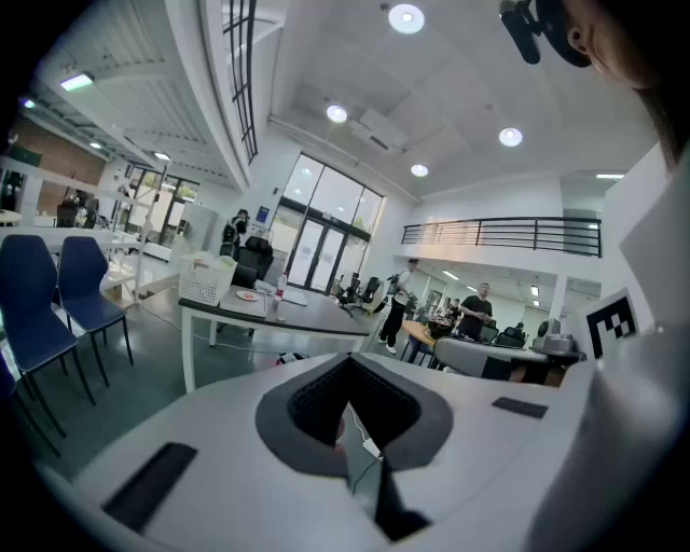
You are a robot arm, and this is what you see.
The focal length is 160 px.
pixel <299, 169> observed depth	446.0 centimeters
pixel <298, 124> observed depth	368.6 centimeters
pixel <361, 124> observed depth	347.4 centimeters
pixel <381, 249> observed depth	563.7 centimeters
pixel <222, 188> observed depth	347.0 centimeters
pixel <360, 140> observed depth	431.6 centimeters
